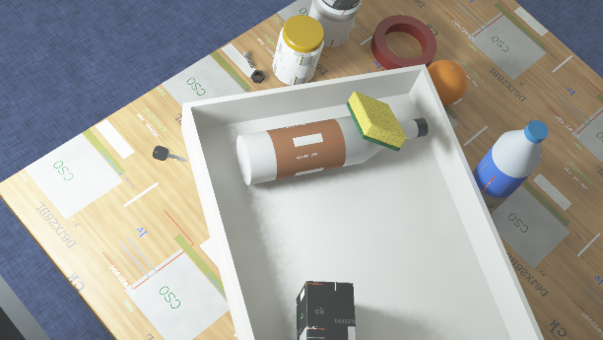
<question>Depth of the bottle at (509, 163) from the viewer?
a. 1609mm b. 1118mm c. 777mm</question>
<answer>b.</answer>
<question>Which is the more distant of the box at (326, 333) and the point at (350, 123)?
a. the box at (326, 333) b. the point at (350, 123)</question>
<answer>b.</answer>
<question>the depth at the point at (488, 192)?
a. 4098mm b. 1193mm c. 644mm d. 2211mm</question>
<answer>b.</answer>
